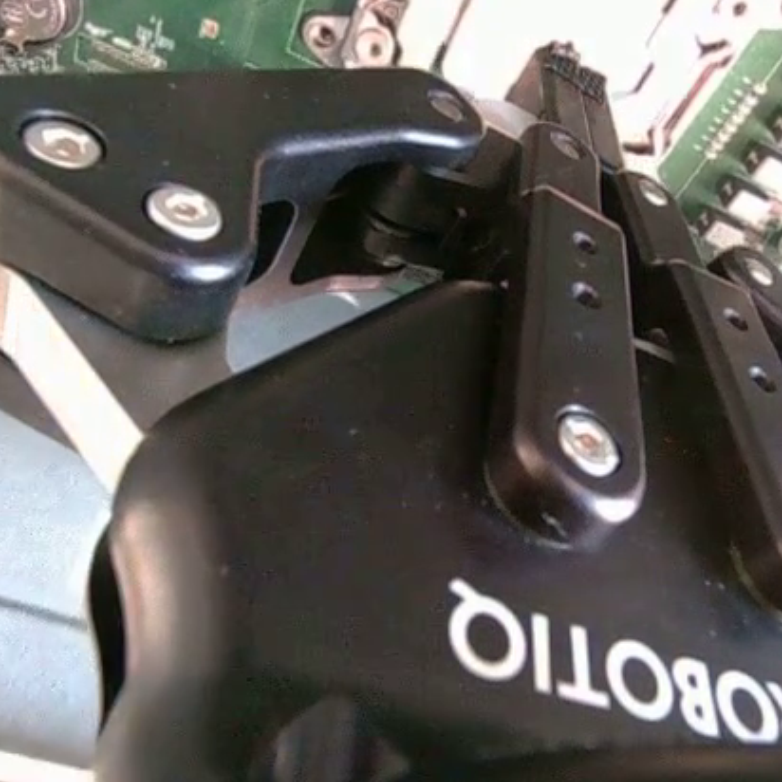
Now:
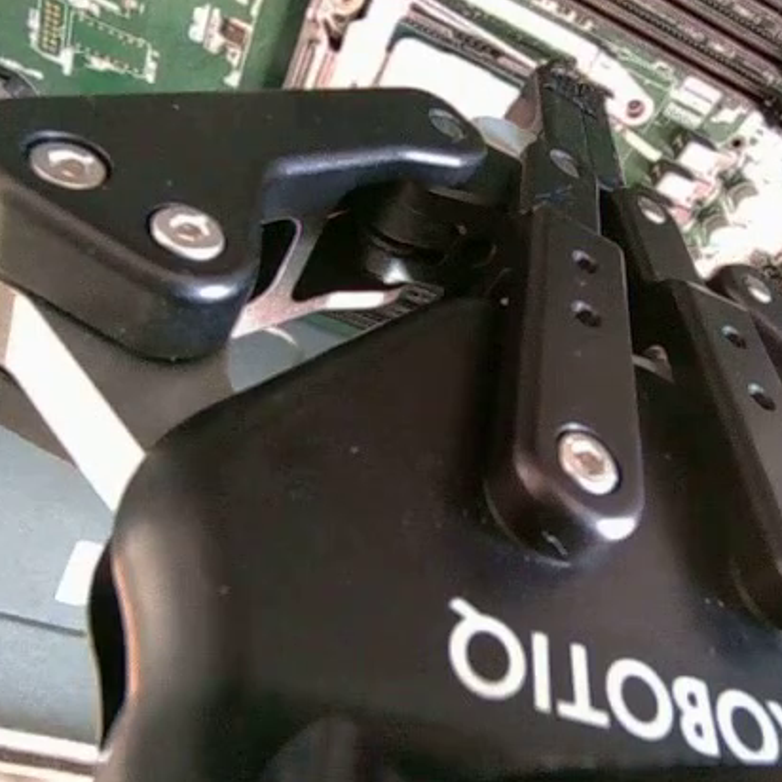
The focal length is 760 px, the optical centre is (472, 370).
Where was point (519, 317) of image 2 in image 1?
on the gripper
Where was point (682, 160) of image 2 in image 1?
out of view
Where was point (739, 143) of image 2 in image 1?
out of view
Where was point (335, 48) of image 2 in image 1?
out of view
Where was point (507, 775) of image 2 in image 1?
on the gripper
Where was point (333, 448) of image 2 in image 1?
on the gripper
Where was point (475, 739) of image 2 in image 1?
on the gripper
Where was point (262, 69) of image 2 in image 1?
out of view
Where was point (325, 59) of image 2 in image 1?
out of view
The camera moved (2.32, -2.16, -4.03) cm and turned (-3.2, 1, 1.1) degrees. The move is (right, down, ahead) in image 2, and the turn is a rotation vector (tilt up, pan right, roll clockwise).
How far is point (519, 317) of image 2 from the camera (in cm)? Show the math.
Same point in image 1: it moves with the camera, so can't triangulate
Depth ~ 7.9 cm
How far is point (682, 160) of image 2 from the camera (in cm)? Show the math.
Same point in image 1: out of view, so can't triangulate
Depth ~ 21.0 cm
